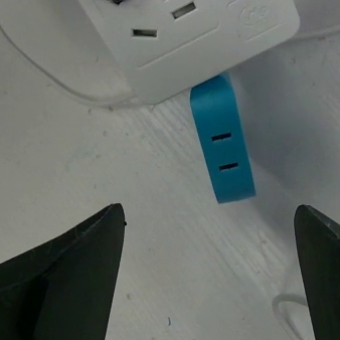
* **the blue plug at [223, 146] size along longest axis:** 5 cm
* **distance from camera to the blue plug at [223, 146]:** 14 cm
